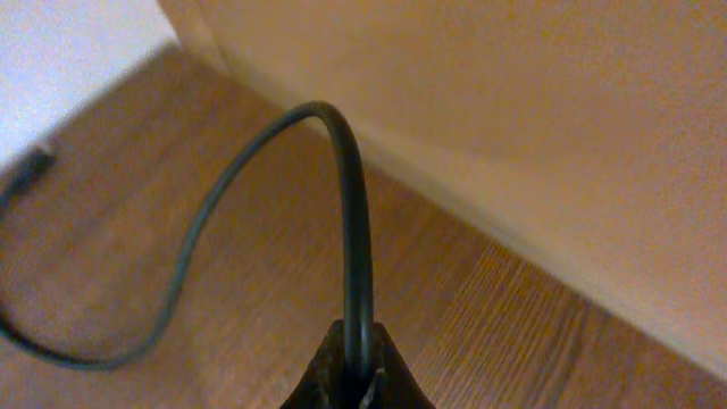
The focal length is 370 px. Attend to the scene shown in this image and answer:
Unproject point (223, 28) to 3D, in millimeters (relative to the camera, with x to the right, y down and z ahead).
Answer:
(-117, -149, 312)

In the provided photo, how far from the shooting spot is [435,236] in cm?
25.7

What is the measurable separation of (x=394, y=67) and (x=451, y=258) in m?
0.129

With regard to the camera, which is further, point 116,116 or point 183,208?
point 116,116

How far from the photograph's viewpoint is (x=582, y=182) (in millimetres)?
184

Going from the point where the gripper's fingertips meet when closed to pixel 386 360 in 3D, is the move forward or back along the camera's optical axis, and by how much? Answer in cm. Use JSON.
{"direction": "back", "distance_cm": 2.5}

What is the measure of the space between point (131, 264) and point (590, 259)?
0.988ft

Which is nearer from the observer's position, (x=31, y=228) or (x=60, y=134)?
(x=31, y=228)

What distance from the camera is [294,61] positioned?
0.909ft

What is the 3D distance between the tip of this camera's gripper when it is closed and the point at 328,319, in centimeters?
14.6

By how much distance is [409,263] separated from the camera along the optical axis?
24.9cm

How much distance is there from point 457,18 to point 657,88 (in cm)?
8.3

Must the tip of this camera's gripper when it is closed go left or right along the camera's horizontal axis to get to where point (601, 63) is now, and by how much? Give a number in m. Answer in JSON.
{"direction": "right", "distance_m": 0.091}

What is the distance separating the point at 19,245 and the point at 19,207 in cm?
3.3

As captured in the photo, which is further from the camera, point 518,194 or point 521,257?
point 521,257

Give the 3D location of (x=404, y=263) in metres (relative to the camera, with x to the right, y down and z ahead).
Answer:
(0.030, 0.040, 0.249)

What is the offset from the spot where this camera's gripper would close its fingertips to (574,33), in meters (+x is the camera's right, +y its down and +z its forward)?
(0.080, -0.098, 0.041)

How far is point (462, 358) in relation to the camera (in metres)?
0.222

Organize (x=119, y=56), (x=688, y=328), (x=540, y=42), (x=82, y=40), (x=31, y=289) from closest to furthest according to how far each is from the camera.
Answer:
(x=540, y=42), (x=688, y=328), (x=31, y=289), (x=82, y=40), (x=119, y=56)

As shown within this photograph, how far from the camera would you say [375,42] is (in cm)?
20.9

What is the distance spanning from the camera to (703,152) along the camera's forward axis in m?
0.137

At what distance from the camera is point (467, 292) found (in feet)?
0.786

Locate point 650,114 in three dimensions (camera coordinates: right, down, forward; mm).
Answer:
(111, -34, 139)

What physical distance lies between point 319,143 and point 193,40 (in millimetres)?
169

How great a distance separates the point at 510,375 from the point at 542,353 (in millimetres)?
24

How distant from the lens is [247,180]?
28.1cm

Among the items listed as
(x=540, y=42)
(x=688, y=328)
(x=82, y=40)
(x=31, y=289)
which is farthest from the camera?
(x=82, y=40)
